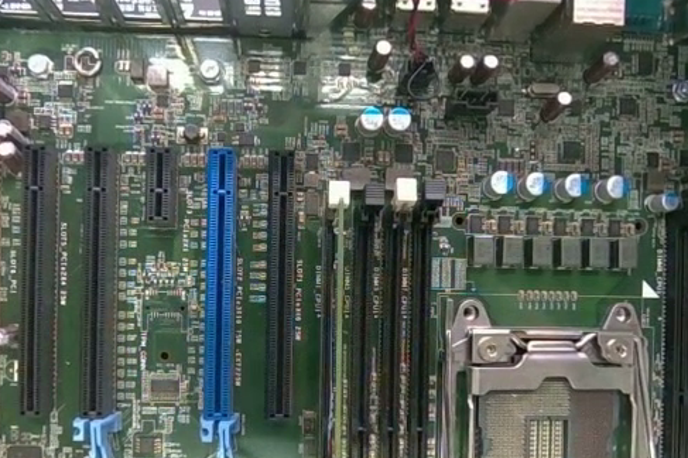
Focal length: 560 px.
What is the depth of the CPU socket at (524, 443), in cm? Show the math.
True size ≈ 7.7 cm
Edge pixels: (440, 442), (655, 446)
Apparent size = √((655 - 440)² + (446 - 442)²) = 215 px
Depth = focal length × true size / apparent size = 560 × 7.7 / 215 = 20.1 cm
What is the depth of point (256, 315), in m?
0.20
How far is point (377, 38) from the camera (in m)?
0.20
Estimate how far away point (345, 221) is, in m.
0.19
